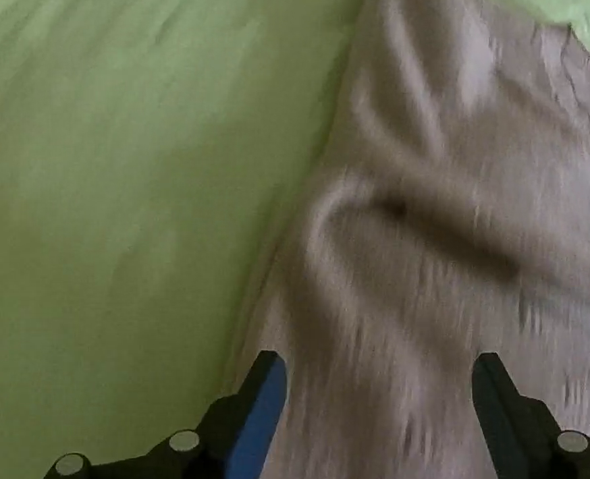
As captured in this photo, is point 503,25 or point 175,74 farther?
point 503,25

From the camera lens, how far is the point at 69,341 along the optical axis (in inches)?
6.35

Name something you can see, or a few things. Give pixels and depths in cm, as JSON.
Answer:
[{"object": "beige knit sweater", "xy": [489, 232], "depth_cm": 20.5}, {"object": "light green bedsheet", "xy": [50, 137], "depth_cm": 18.3}]

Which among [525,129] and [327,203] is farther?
[525,129]

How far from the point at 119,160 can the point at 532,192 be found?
0.233 meters

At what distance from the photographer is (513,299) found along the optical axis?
202 mm

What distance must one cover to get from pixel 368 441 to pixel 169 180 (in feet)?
0.486

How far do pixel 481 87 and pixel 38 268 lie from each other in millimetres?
274

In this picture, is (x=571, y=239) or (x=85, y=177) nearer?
(x=85, y=177)

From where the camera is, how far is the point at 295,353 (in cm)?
16.9

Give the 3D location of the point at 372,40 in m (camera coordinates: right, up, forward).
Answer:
(0.042, 0.122, 0.231)

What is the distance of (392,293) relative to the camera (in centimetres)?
18.6

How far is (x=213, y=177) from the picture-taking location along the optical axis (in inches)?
7.85

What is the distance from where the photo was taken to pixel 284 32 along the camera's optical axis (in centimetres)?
23.2

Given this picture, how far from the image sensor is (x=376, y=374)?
0.556ft

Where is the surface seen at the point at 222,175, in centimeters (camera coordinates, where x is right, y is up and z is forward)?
(-3.6, 3.1, 20.1)

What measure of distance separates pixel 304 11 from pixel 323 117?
0.081 m

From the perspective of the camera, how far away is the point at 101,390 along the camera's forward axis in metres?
0.159
